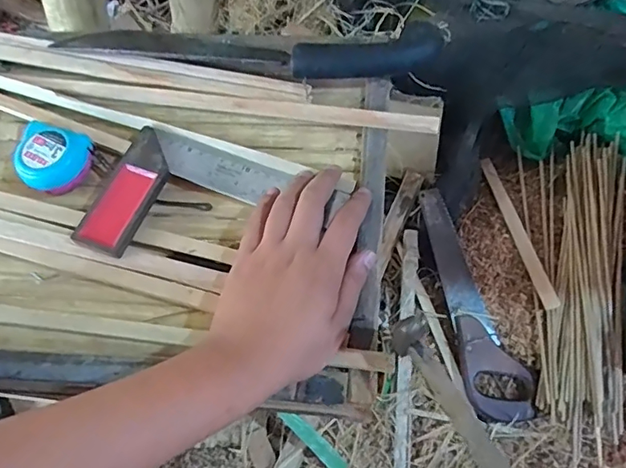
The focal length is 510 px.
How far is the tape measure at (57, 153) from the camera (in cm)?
43.4
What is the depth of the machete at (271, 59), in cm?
46.6
